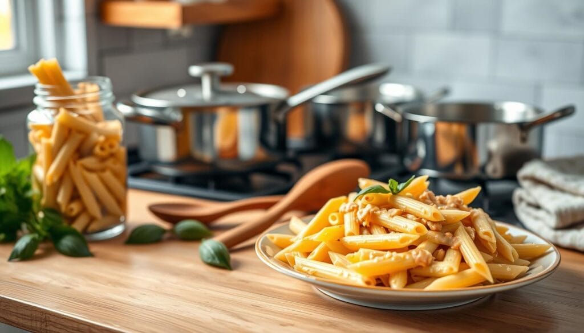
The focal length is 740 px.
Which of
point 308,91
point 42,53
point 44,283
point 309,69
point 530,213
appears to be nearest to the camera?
point 44,283

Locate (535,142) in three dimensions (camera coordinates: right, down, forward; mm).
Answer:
(426, -43, 1288)

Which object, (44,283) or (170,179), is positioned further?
(170,179)

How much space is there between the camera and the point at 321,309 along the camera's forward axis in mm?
859

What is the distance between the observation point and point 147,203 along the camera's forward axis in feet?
4.42

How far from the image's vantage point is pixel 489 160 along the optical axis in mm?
1284

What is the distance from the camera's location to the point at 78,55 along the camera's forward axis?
1731 mm

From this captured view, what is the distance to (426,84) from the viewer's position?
203cm

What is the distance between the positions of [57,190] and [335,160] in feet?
2.17

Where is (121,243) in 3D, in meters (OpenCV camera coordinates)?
(-0.26, 0.12, 1.12)

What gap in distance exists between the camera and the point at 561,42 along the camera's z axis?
1.81 metres

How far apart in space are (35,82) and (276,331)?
1.03 metres

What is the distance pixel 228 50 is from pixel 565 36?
925 mm

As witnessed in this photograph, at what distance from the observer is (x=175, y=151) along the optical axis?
138cm

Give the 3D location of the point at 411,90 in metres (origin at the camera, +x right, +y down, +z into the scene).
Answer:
(0.27, -0.17, 1.64)

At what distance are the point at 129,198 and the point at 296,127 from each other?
748 mm

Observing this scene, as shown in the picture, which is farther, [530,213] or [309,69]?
[309,69]

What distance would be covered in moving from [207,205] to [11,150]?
1.06ft

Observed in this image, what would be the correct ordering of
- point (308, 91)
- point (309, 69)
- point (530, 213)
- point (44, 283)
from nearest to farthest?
point (44, 283), point (530, 213), point (308, 91), point (309, 69)

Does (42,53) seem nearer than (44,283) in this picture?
No

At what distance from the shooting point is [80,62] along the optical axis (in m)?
1.73

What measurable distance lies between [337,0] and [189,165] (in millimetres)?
901

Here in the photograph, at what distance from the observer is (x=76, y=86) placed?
3.80 ft
